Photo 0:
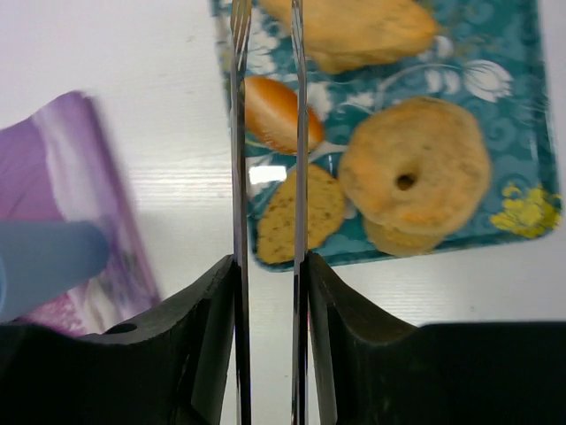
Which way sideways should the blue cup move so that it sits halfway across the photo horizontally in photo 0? right
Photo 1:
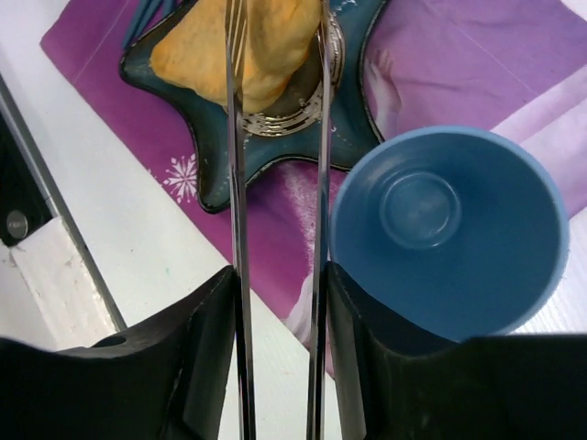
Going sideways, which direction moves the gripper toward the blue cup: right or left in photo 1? right
